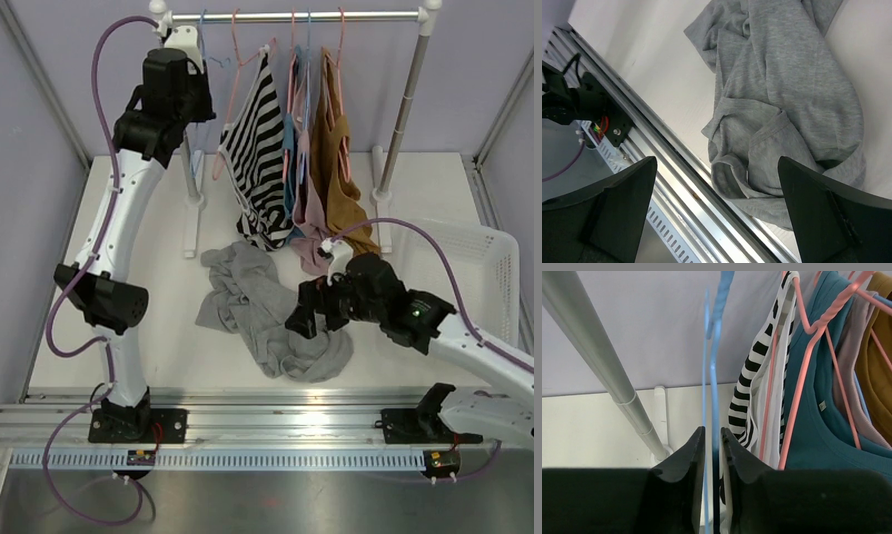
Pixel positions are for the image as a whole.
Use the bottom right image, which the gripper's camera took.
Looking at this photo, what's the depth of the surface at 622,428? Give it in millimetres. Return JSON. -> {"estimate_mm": 539}
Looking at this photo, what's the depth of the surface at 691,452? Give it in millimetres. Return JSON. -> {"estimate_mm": 97}
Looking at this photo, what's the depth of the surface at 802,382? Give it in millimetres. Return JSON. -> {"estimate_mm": 143}
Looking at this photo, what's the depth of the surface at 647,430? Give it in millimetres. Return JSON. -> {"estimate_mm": 280}
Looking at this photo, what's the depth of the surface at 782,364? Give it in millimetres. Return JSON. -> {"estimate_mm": 224}
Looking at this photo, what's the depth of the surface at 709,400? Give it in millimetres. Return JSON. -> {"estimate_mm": 588}
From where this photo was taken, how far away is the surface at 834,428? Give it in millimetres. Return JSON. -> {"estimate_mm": 282}
